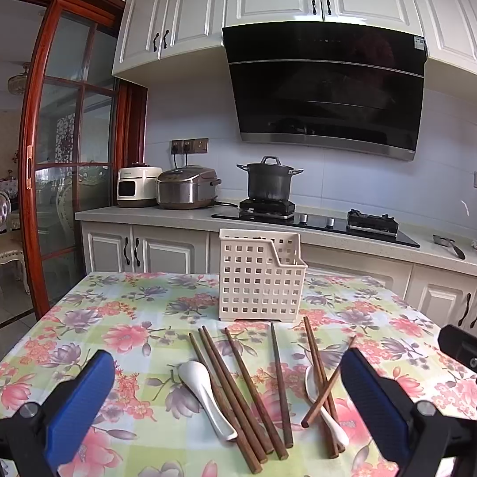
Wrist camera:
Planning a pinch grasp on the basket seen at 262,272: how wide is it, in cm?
Maybe 14.1cm.
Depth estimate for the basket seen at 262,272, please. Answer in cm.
Depth: 44.4cm.
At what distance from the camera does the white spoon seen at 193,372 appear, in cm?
Close to 31.7cm.
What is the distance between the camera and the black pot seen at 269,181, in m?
That's 1.078m.
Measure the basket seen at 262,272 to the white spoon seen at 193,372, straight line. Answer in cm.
roughly 20.2cm
